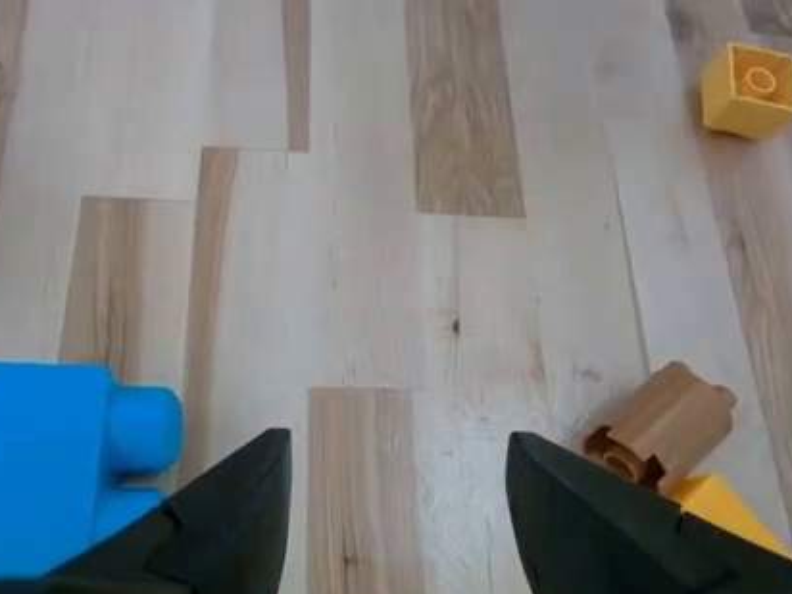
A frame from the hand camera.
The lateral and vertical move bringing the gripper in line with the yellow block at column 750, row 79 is 0.166 meters right and 0.071 meters up.
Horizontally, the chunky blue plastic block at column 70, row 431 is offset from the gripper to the left.
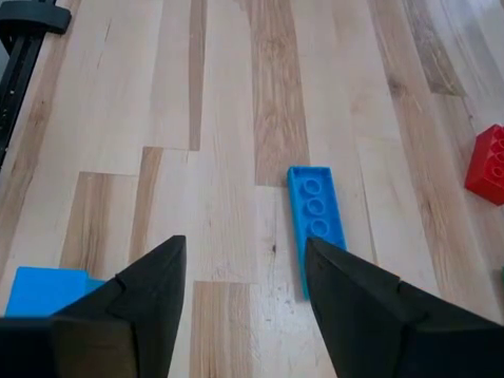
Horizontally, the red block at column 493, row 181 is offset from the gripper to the right.
